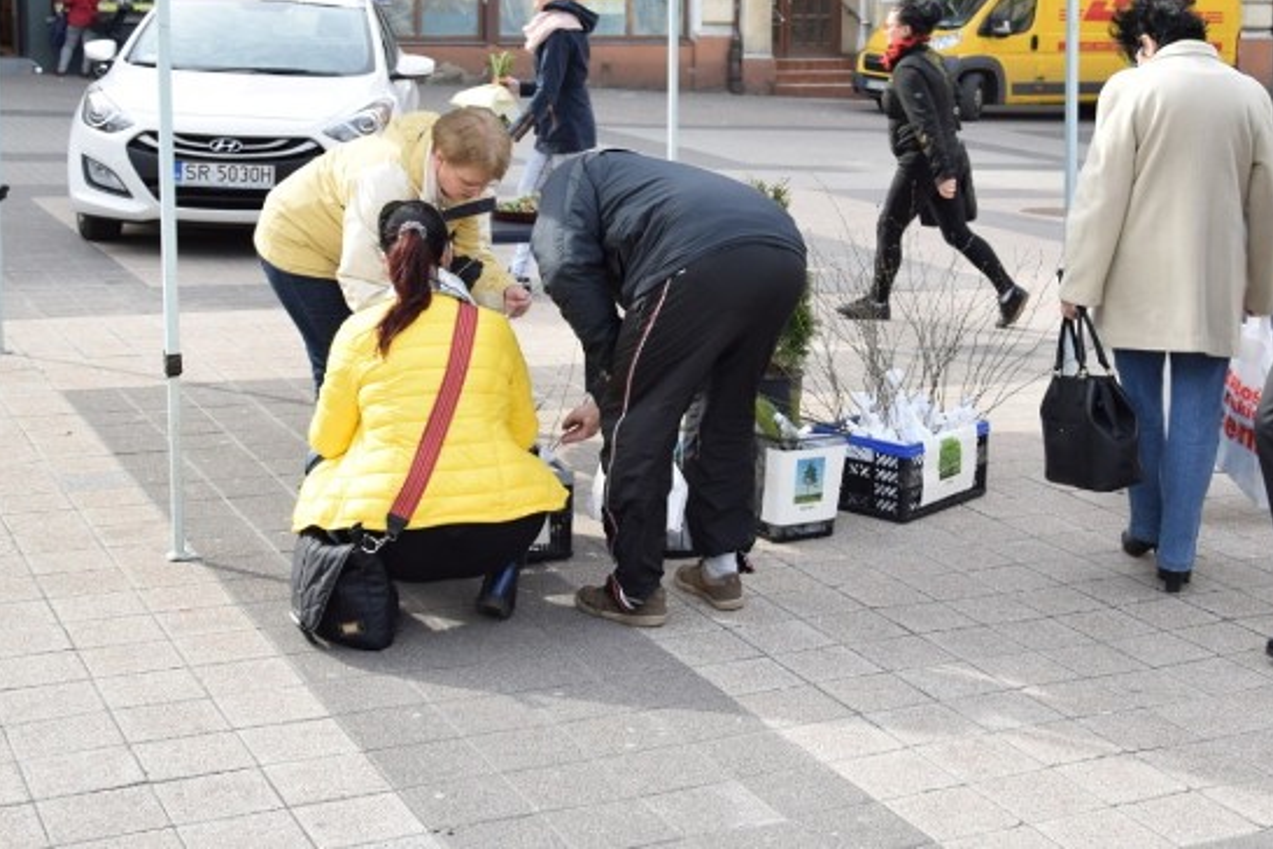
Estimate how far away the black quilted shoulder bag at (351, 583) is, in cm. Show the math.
Endpoints: (359, 530), (358, 650)
Actual size: about 30.7 cm
Size in pixels = sqrt((359 - 358)^2 + (650 - 530)^2) = 120 px
Focal length: about 1890 px
Distance = focal length * actual size / size in pixels = 1890 * 30.7 / 120 = 483.5 cm
